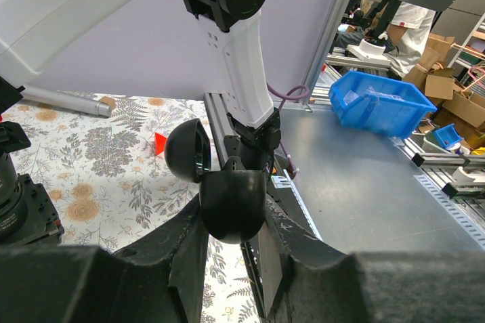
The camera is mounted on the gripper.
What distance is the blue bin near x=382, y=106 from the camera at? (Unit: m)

0.764 metres

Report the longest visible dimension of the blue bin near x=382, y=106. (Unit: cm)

25.9 centimetres

